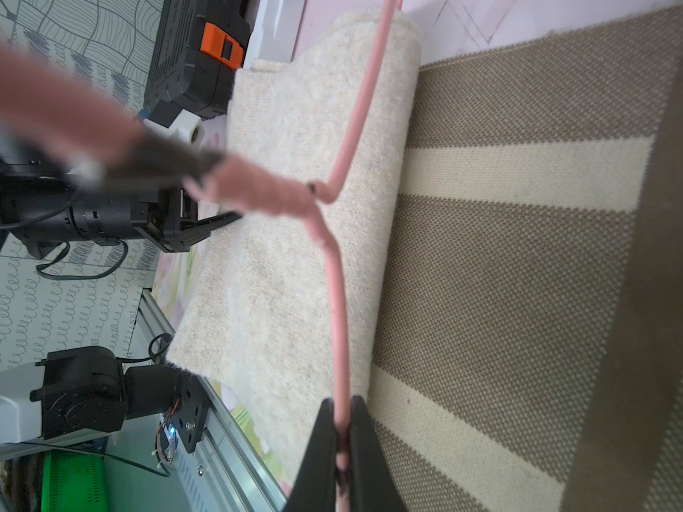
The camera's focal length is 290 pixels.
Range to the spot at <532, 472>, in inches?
Approximately 5.5 in.
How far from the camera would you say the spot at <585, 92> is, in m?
About 0.144 m.
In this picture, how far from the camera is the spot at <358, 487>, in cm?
6.3 cm.
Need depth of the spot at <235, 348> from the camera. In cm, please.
Estimated at 23.7 cm.
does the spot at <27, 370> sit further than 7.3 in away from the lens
yes
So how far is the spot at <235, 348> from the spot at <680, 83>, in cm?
I get 29.3 cm.
